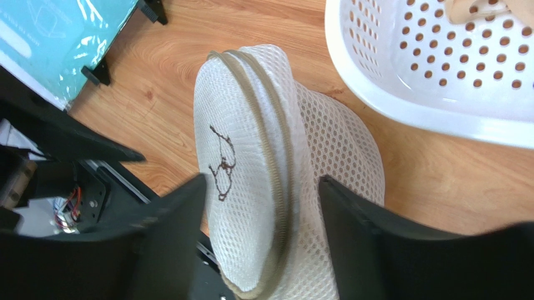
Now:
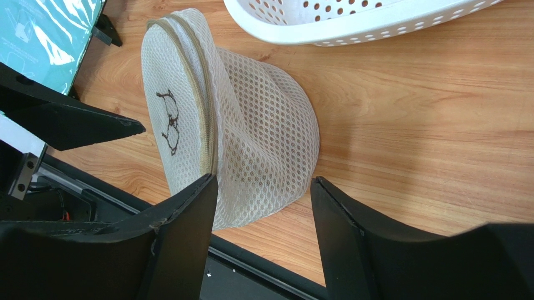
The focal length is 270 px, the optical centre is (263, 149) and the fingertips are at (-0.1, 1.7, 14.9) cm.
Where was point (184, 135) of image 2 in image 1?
[238, 189]
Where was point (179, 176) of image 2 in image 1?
[224, 229]
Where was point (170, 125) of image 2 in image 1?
[221, 167]
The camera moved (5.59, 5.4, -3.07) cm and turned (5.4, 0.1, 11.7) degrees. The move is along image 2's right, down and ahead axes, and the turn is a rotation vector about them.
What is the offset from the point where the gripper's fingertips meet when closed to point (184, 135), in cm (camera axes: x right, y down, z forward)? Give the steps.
Same point in image 1: (238, 189)
Lens distortion: small
Corrected for the turn = (238, 189) rotated by (-5.4, -0.1, -11.7) degrees = (248, 220)
Disparity in y = 220 - 135 = 85 px
Pixels from centre = 220 - 149 = 71 px
Depth = (focal length * move down - pixels from centre * move ahead) / disparity = (270 * 5.4 - 71 * (-3.07)) / 85 = (1458 - (-217.97)) / 85 = 1675.97 / 85 = 19.7 cm
Right of the camera = (x - centre x) * depth / focal length = (184 - 263) * 19.7 / 270 = -5.8 cm
Down from the camera = (y - centre y) * depth / focal length = (135 - 149) * 19.7 / 270 = -1.0 cm
Offset = (right, down, depth) - fingertips = (-5.8, -1.0, 19.7) - (-0.1, 1.7, 14.9) = (-5.7, -2.7, 4.8) cm
Would the fingertips close on that exact spot? no
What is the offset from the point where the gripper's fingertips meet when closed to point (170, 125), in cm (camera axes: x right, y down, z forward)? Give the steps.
Same point in image 1: (221, 167)
Lens distortion: small
Corrected for the turn = (221, 167) rotated by (-5.4, -0.1, -11.7) degrees = (227, 201)
Disparity in y = 201 - 125 = 76 px
Pixels from centre = 201 - 149 = 52 px
Depth = (focal length * move down - pixels from centre * move ahead) / disparity = (270 * 5.4 - 52 * (-3.07)) / 76 = (1458 - (-159.64)) / 76 = 1617.64 / 76 = 21.3 cm
Right of the camera = (x - centre x) * depth / focal length = (170 - 263) * 21.3 / 270 = -7.3 cm
Down from the camera = (y - centre y) * depth / focal length = (125 - 149) * 21.3 / 270 = -1.9 cm
Offset = (right, down, depth) - fingertips = (-7.3, -1.9, 21.3) - (-0.1, 1.7, 14.9) = (-7.2, -3.6, 6.4) cm
Would the fingertips close on that exact spot? no
